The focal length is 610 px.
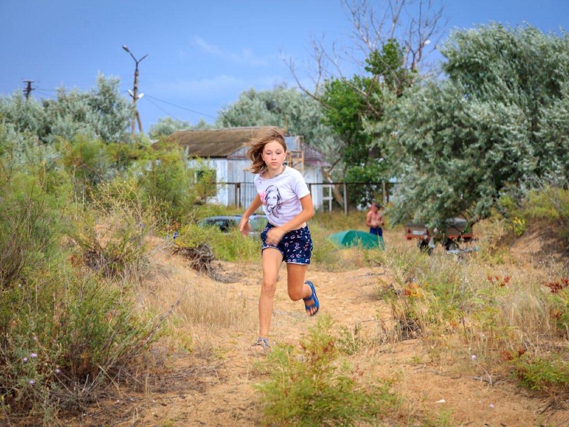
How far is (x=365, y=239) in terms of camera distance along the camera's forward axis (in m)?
17.9

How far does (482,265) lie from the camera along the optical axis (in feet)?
33.6

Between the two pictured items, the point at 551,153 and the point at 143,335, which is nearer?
the point at 143,335

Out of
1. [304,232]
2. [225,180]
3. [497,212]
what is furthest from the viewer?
[225,180]

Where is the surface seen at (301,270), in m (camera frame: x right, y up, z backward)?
(0.15, -0.51, -5.40)

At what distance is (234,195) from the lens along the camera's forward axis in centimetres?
3379

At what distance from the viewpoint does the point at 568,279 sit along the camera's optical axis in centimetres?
586

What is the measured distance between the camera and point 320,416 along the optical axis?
127 inches

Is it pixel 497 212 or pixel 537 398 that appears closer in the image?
pixel 537 398

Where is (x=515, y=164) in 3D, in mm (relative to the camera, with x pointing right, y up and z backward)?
(6252, 1336, -16380)

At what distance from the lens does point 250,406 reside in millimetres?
3667

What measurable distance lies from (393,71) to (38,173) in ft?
76.3

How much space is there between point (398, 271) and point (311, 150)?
31779 mm

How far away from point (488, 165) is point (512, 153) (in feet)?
3.78

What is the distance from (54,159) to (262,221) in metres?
4.58

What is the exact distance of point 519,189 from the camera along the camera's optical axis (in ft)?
51.3

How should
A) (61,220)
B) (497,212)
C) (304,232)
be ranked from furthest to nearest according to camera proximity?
(497,212) > (61,220) > (304,232)

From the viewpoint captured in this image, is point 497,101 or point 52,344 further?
point 497,101

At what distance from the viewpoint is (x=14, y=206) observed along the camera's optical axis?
19.0 feet

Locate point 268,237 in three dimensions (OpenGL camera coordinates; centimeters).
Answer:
(-13, -20, -501)

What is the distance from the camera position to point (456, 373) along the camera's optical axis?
14.1ft

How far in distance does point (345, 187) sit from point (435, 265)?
23.6 metres

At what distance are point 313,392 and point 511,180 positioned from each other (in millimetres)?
15013
